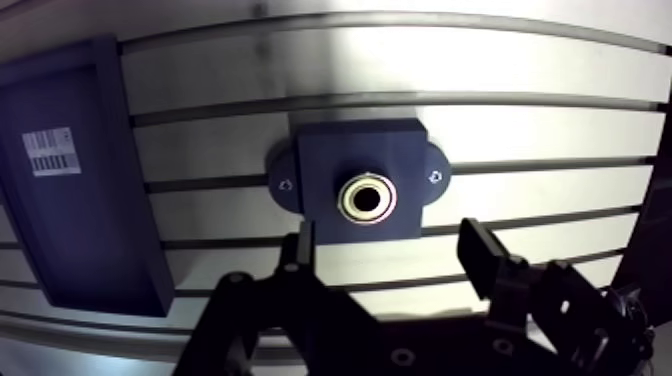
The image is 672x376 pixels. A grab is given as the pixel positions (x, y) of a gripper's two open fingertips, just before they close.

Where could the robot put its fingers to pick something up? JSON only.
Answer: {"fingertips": [[322, 238], [330, 111]]}

